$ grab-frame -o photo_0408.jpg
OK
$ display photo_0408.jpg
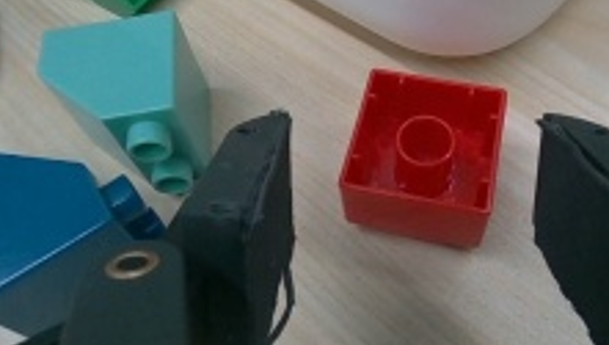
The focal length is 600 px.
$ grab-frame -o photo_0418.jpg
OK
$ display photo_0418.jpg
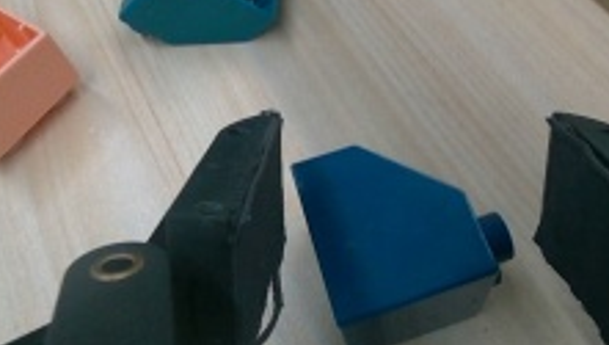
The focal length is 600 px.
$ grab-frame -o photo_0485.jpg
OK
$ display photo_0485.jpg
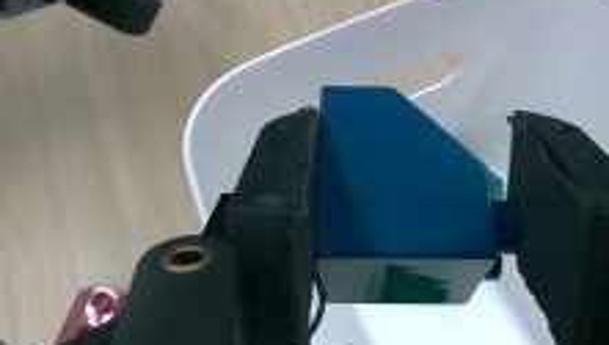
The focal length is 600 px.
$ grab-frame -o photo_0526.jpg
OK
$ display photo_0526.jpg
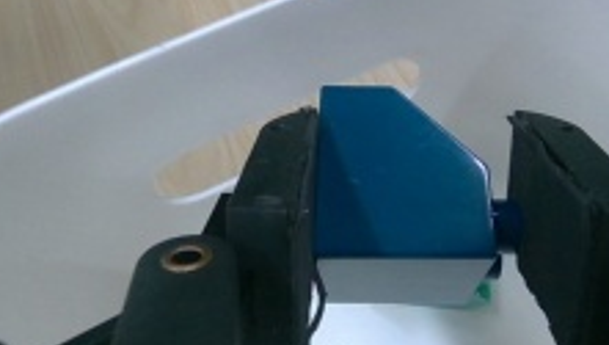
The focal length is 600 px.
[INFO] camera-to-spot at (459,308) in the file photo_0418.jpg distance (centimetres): 11.3
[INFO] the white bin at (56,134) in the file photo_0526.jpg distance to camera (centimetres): 13.3
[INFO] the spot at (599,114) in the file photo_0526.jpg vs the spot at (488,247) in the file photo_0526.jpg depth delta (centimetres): 7.5
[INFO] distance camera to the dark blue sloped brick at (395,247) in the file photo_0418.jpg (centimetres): 10.4
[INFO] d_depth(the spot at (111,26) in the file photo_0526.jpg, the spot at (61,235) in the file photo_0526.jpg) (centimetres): 17.7
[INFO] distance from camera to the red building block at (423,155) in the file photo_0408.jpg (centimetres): 13.7
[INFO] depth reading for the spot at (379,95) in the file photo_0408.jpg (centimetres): 13.7
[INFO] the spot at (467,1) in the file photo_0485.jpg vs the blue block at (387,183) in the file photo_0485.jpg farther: spot at (467,1) in the file photo_0485.jpg
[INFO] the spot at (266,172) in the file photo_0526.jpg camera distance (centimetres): 8.2
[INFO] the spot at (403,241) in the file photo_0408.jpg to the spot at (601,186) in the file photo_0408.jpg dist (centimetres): 6.9
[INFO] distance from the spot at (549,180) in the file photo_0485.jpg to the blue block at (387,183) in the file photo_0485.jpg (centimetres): 2.8
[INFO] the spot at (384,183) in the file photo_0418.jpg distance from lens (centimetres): 10.9
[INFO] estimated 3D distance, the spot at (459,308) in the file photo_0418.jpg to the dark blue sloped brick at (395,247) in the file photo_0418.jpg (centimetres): 2.1
